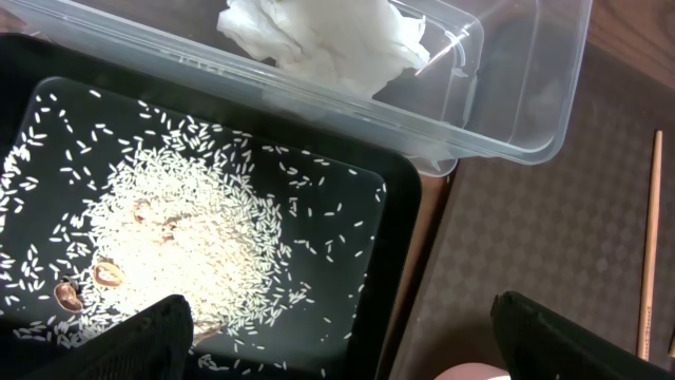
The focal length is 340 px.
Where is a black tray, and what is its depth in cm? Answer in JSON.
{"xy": [36, 61], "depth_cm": 20.5}
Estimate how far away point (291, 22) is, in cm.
22.7
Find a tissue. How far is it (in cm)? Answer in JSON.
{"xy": [343, 42], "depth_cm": 23.5}
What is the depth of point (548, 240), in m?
0.30
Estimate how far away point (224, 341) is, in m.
0.24
